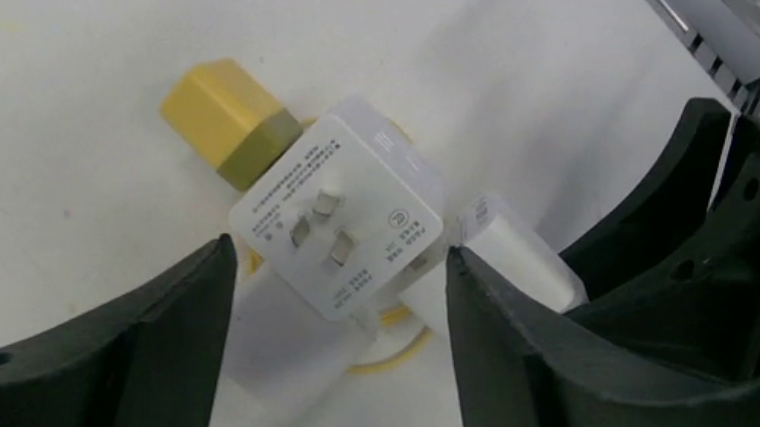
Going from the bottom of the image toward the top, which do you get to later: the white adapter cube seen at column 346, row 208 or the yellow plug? the yellow plug
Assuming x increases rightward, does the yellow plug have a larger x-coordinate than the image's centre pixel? no
